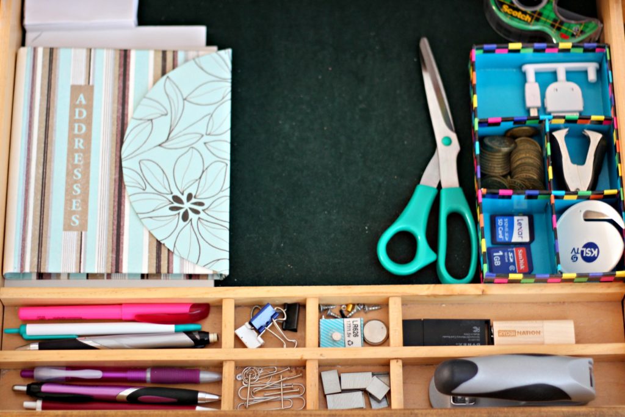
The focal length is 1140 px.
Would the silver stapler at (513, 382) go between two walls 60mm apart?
Yes.
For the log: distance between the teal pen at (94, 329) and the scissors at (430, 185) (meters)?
0.27m.
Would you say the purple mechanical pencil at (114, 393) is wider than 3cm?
No.
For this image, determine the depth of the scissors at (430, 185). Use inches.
34in.
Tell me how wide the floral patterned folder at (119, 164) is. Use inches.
7in.
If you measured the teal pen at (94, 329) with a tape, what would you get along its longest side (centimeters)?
14cm.
